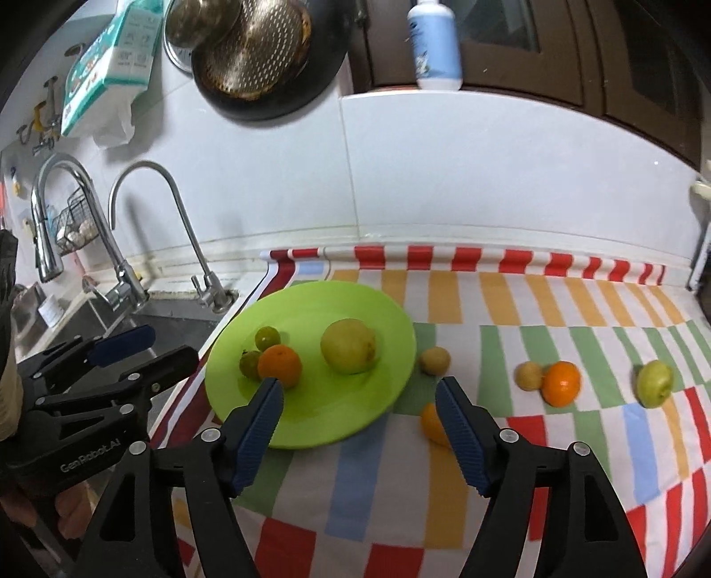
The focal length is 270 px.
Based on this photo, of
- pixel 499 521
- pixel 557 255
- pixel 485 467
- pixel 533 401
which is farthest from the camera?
pixel 557 255

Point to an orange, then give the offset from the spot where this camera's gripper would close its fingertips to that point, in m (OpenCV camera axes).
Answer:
[430, 422], offset (0.052, 0.050, 0.057)

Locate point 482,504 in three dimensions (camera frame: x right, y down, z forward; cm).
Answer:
(8.9, 14.3, 14.4)

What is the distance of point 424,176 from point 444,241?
94 millimetres

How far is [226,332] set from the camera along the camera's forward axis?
11.84 inches

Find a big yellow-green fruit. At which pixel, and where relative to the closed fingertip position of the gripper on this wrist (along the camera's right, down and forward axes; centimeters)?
(348,346), offset (-1.0, -0.3, 10.2)

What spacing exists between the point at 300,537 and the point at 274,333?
0.666 ft

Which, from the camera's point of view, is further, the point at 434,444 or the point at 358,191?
the point at 358,191

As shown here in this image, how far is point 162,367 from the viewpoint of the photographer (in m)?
0.116

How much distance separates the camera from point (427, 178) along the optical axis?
32.2 centimetres

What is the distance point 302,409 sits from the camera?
0.740 ft

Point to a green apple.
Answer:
(653, 382)

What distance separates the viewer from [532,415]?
0.626ft

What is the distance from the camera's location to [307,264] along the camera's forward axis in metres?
0.420

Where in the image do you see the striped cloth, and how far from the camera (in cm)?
(505, 516), 4.3 cm

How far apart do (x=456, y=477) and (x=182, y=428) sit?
258mm

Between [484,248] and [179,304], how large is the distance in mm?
523

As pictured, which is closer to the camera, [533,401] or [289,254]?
[533,401]

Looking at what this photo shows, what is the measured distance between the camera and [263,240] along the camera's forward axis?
0.428 m

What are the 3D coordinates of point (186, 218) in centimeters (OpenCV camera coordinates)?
(-24.1, -12.3, 31.4)

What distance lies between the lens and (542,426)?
0.179 m
